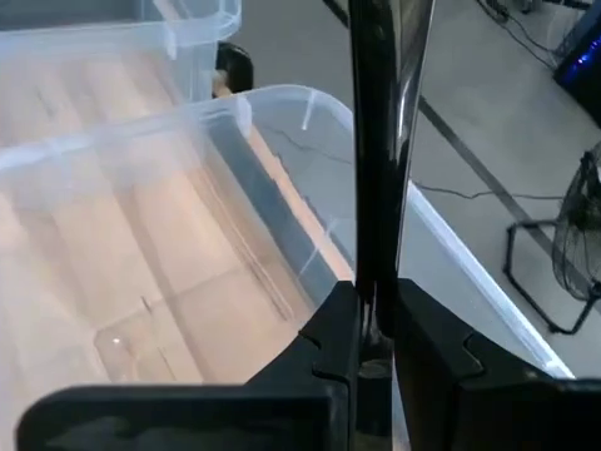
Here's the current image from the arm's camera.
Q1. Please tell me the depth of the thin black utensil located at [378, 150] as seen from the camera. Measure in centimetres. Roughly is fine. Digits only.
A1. 8

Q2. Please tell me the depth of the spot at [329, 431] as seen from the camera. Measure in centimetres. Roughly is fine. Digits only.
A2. 4

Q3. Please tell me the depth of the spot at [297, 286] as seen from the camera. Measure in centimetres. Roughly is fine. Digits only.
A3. 33

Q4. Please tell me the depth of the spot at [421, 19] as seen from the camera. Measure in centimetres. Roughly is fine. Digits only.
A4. 8

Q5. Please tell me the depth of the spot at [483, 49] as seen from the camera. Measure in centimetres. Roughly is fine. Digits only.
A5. 235

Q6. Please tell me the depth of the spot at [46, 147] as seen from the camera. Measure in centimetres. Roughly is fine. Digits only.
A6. 17

